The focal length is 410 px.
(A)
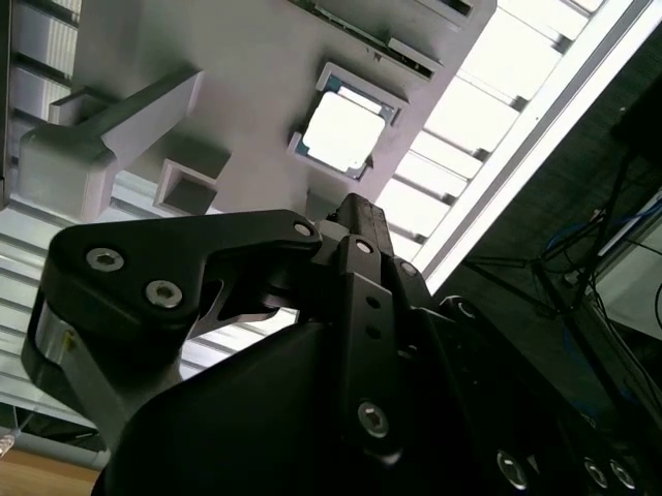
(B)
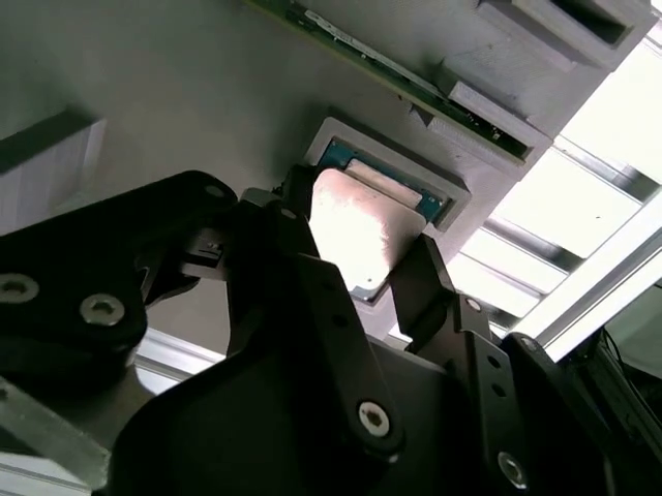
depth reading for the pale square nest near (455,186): 5.6 inches.
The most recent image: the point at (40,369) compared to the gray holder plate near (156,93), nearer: The point at (40,369).
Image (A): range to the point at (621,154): 44.9 inches.
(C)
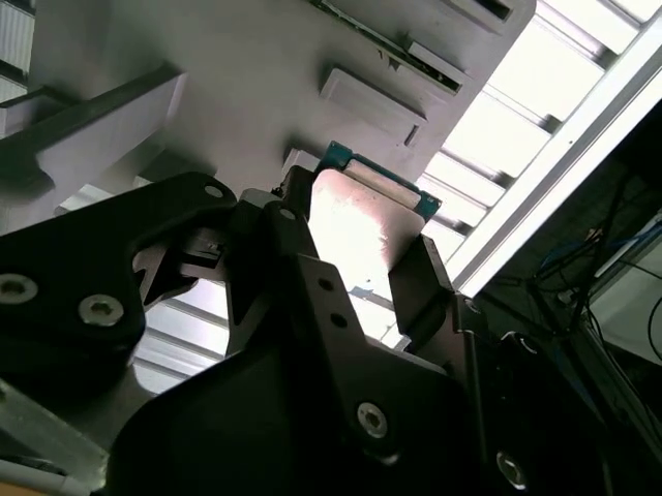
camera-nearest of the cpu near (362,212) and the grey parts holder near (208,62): The cpu.
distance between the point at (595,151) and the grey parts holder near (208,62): 8.8 inches.
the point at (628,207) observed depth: 45.3 inches.
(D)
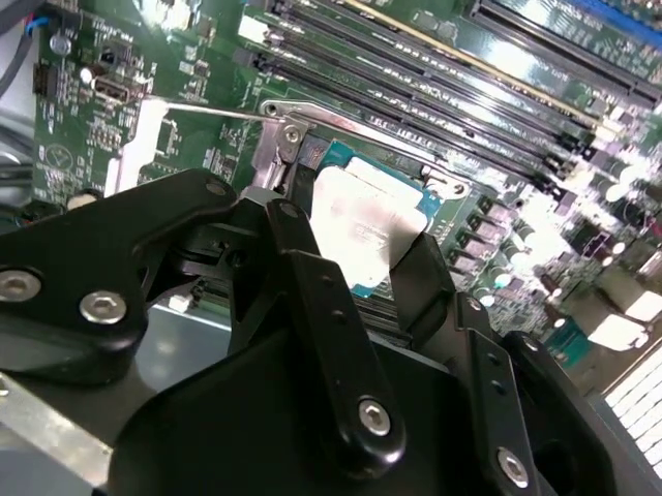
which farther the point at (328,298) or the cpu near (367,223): The cpu near (367,223).
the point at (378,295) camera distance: 8.9 inches.
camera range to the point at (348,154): 5.5 inches.
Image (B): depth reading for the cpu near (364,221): 5.8 inches.
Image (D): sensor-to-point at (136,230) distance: 3.2 inches.
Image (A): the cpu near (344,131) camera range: 10.2 inches.
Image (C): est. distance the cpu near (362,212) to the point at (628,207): 51.6 inches.
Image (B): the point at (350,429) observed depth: 2.4 inches.
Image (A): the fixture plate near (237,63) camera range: 10.0 inches.
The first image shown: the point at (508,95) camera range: 10.4 inches.
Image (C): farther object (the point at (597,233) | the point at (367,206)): The point at (597,233).
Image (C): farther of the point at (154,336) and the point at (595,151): The point at (154,336).
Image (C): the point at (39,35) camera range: 8.3 inches.
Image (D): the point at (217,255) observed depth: 4.2 inches.
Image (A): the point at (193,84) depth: 10.1 inches.
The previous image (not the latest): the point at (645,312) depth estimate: 47.5 inches.
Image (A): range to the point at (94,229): 3.2 inches.
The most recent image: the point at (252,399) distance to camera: 2.6 inches.
